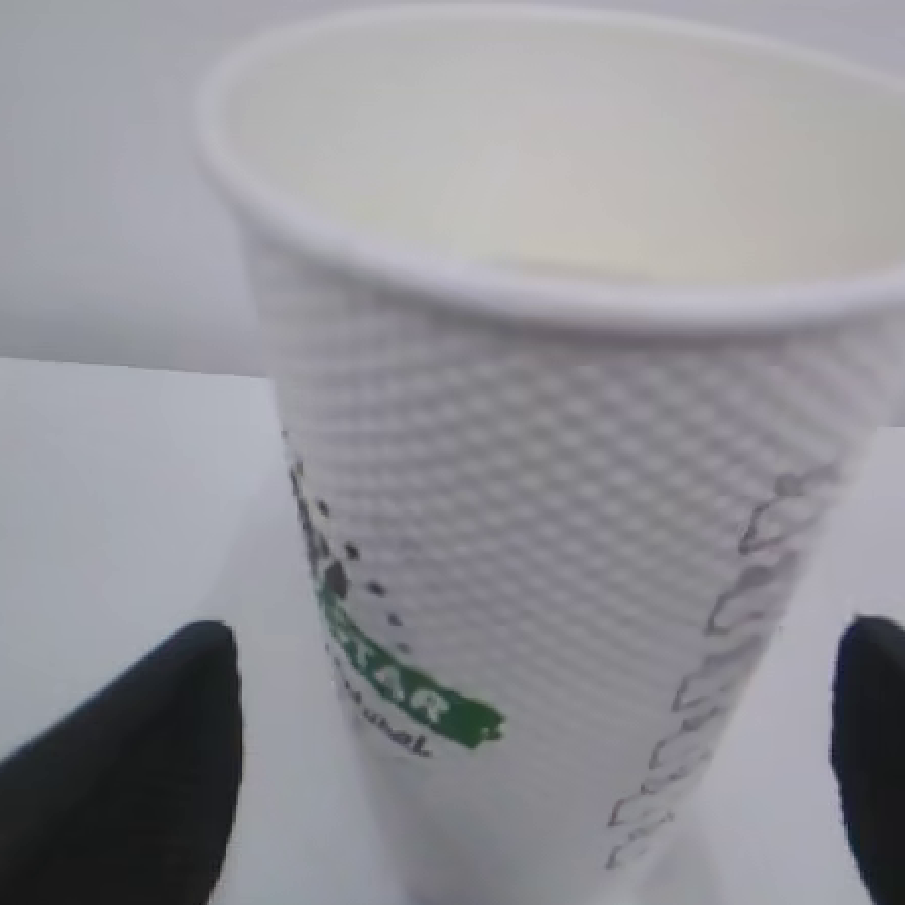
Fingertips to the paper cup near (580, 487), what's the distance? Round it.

5 cm.

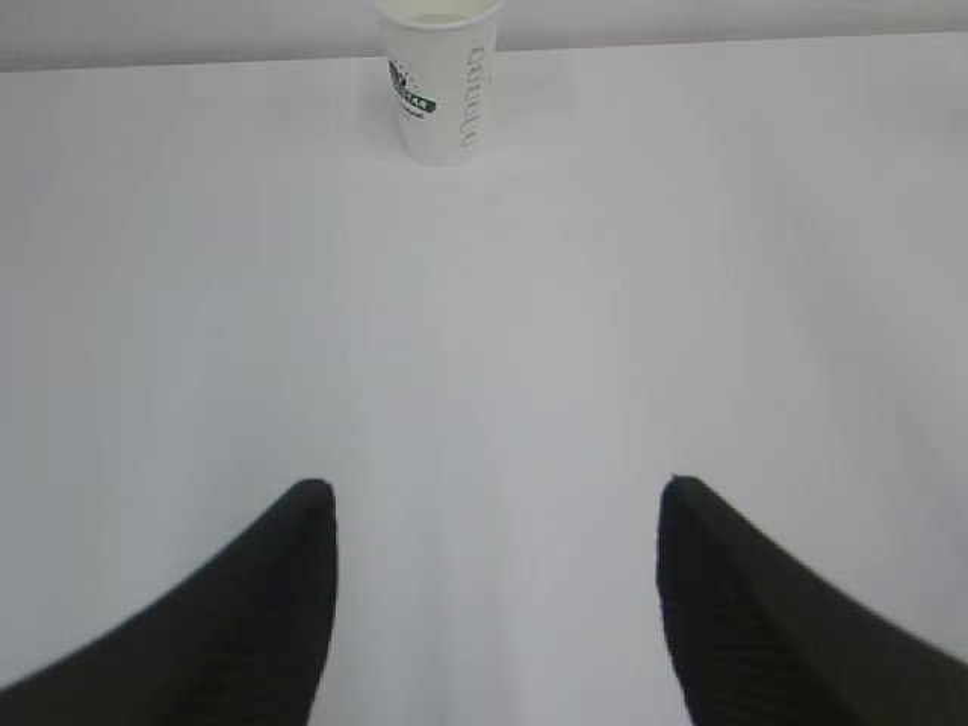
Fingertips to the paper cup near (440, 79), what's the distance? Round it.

41 cm.

